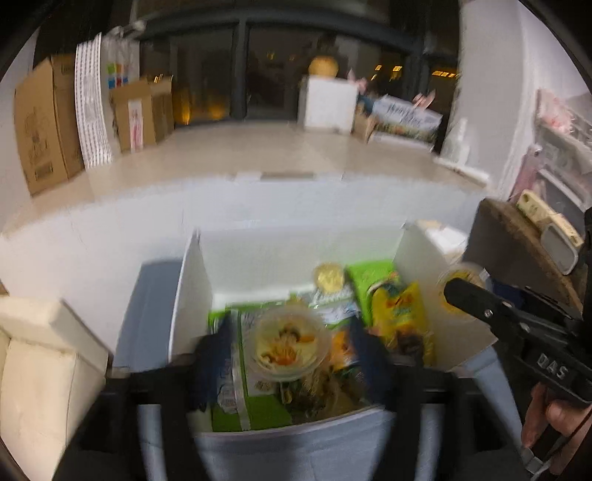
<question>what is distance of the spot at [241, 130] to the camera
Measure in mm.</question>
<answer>600 millimetres</answer>
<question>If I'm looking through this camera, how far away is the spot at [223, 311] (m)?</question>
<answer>0.275 metres</answer>
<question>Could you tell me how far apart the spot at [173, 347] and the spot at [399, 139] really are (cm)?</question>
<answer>81.0 centimetres</answer>
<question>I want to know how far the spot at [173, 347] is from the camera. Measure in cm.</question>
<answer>13.5 centimetres</answer>
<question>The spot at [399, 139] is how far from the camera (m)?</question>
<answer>0.633 metres</answer>
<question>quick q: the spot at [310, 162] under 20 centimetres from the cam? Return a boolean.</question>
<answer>false</answer>
